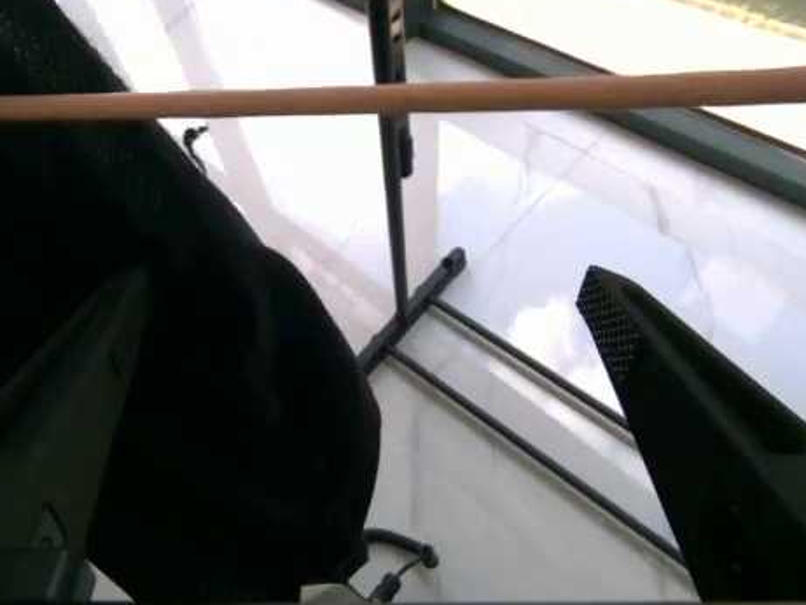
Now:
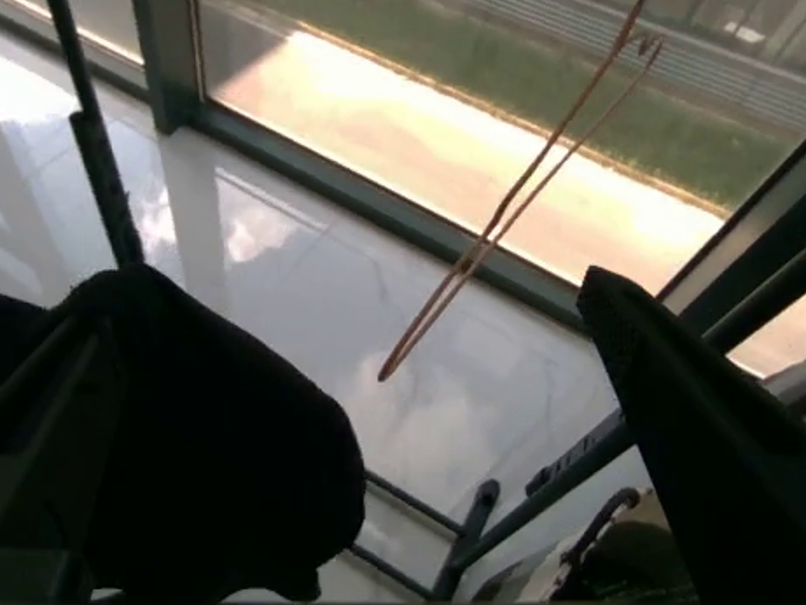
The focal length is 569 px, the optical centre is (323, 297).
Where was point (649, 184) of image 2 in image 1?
out of view
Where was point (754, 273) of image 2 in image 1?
out of view
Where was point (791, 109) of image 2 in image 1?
out of view
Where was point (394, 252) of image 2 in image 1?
[676, 174]
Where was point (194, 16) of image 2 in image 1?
out of view
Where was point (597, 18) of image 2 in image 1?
out of view
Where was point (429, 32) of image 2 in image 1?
out of view
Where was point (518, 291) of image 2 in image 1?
out of view
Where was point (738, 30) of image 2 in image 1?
out of view
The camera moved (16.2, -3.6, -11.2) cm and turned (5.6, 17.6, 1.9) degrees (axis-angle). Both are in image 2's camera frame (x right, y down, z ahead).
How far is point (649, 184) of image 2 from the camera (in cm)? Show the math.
Same point in image 1: out of view, so can't triangulate
Depth by eye ≈ 120.2 cm
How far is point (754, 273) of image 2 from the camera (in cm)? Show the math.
Same point in image 1: out of view, so can't triangulate
Depth by eye ≈ 102.9 cm
